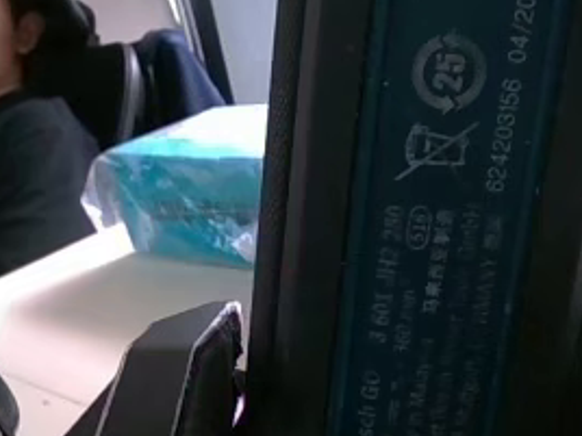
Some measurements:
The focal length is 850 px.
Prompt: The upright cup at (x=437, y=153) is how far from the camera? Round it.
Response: I can't find the upright cup in this picture.

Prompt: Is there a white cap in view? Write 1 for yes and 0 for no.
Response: 0

